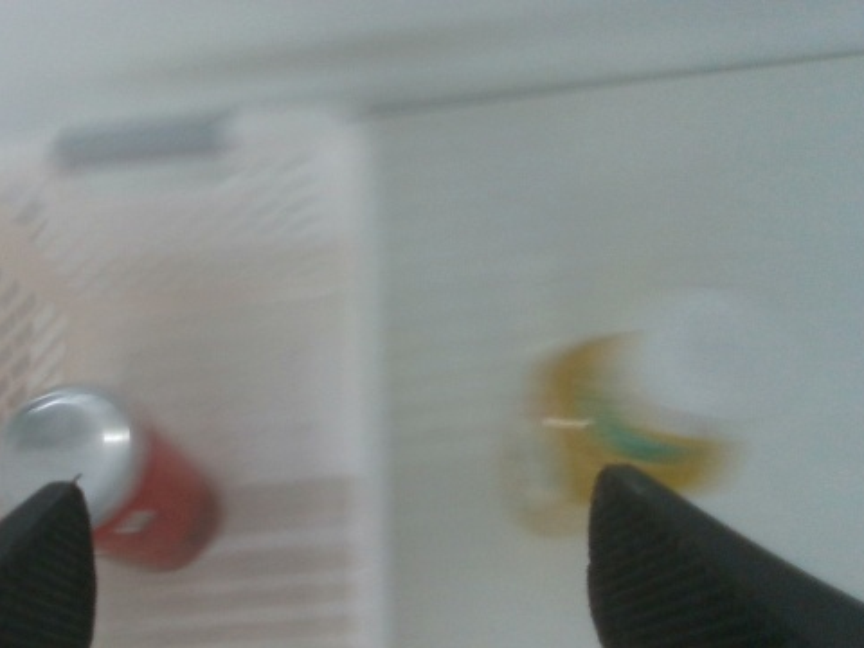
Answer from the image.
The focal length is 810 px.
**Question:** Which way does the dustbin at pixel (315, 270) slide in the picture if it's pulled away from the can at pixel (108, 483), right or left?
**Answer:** right

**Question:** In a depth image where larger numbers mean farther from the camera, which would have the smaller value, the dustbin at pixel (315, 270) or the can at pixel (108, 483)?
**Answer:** the can

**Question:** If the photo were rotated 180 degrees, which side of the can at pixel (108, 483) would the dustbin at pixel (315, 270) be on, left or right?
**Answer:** left

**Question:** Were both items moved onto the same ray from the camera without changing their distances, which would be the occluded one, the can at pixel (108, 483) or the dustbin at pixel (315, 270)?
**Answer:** the dustbin

